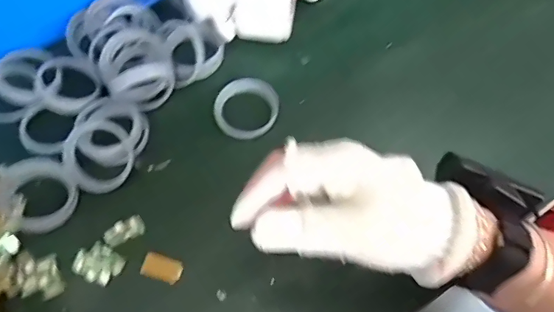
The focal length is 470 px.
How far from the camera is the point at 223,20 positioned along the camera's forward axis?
0.470m

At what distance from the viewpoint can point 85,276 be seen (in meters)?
0.368

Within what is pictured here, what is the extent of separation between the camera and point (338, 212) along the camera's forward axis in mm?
279

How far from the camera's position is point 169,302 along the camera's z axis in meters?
0.368

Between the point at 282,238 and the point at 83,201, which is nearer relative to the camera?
the point at 282,238

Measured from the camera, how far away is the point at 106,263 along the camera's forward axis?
37.4cm

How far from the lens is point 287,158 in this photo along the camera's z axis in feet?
0.948

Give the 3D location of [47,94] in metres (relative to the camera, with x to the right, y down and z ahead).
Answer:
(-0.213, -0.057, 0.427)

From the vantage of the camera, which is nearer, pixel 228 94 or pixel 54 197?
pixel 54 197

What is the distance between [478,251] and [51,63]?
0.409 meters

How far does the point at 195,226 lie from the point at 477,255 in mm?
223

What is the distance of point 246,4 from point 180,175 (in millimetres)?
185

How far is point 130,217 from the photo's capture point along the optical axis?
1.306 ft

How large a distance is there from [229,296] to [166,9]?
0.314m

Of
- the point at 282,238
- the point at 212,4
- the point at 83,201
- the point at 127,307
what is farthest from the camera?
the point at 212,4

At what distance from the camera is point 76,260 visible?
37.3 centimetres

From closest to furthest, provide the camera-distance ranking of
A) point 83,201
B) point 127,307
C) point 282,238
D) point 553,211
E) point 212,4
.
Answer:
point 282,238, point 127,307, point 83,201, point 212,4, point 553,211

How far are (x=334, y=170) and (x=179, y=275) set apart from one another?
0.169 meters

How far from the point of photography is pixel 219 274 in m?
0.378

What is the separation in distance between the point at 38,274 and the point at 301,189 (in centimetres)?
23.0

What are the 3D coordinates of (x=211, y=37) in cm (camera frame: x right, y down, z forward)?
(-6.8, -12.1, 47.6)

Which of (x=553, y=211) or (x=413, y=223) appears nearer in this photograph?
(x=413, y=223)

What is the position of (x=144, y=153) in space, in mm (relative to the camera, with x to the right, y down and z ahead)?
(-122, -3, 427)
